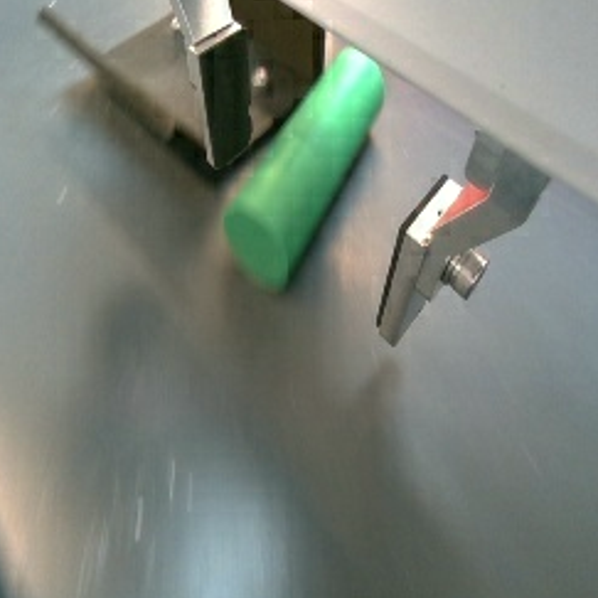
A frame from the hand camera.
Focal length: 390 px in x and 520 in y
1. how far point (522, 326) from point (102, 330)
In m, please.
Approx. 0.17 m.
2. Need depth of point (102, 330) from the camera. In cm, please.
Approx. 16 cm.
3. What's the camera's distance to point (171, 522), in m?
Approx. 0.12 m.
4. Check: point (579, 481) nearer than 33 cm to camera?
Yep.
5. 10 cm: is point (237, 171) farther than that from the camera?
Yep.
